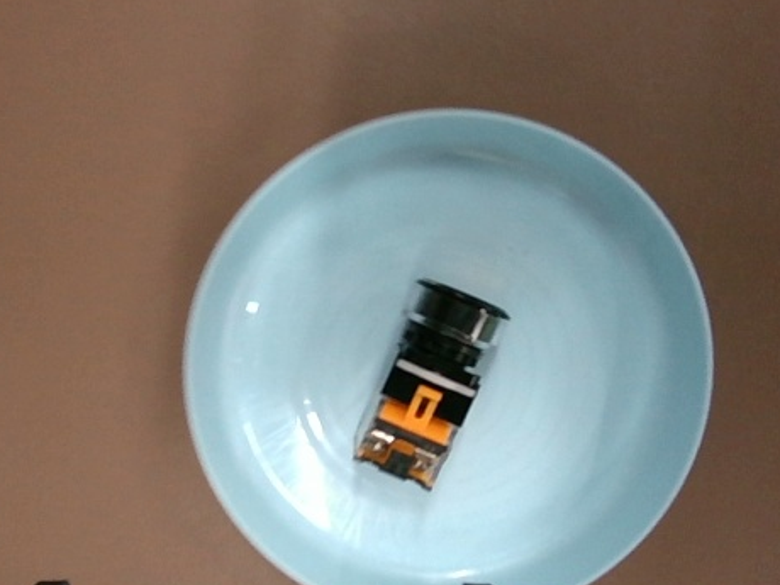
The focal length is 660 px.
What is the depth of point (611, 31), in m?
0.231
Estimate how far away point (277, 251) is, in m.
0.241
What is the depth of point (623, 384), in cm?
24.1
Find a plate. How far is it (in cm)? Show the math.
Position in the image: (572, 453)
Endpoints: (185, 367), (711, 367)
Size in the image = 711 - 185 = 526 px
Physical size ≈ 18.5 cm
Depth = focal length · physical size / size in the image = 660 · 18.5 / 526 = 23.2 cm
